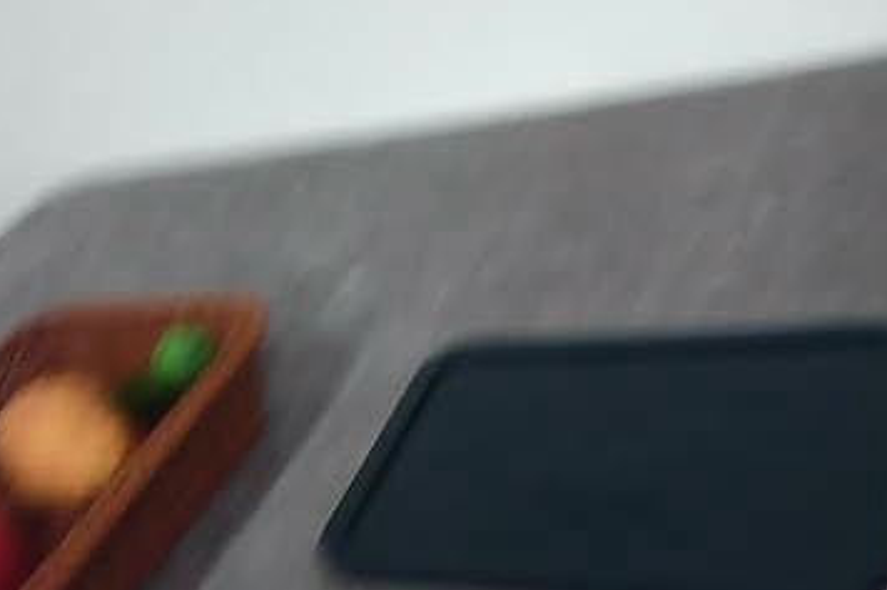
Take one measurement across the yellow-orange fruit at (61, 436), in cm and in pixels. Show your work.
Physical size: about 7.1 cm
Edges: (9, 489), (108, 391)
Apparent size = sqrt((108 - 9)^2 + (489 - 391)^2) = 139 px
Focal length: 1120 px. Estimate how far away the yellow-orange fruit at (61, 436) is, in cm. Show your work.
Distance = focal length * physical size / apparent size = 1120 * 7.1 / 139 = 57.2 cm
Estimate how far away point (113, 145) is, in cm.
95.5
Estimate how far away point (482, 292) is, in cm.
66.0
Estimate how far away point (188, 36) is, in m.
0.860
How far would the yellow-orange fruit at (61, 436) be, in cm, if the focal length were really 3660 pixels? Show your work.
Distance = focal length * physical size / apparent size = 3660 * 7.1 / 139 = 186.9 cm
